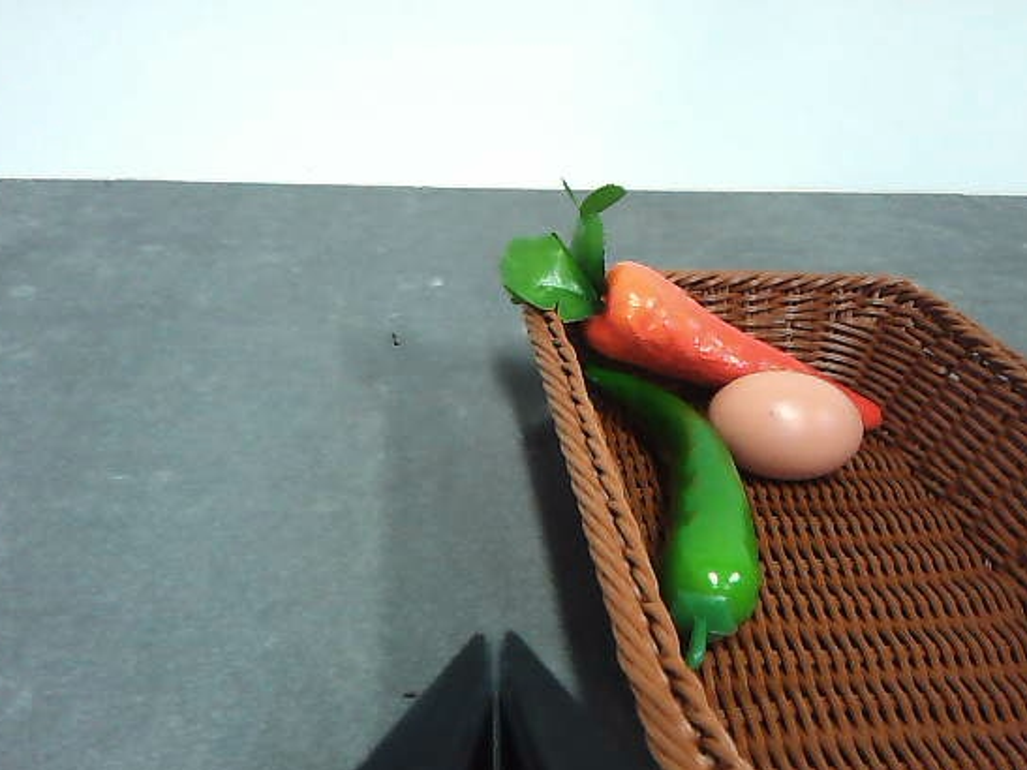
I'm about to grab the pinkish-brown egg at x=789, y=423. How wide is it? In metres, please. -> Around 0.058m.
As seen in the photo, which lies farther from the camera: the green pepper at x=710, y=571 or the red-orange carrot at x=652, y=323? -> The red-orange carrot.
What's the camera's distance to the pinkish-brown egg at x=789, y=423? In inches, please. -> Around 13.0in.
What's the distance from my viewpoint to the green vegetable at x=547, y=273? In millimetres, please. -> Around 355mm.
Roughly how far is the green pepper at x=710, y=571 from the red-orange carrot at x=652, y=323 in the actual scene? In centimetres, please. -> Around 13.3cm.
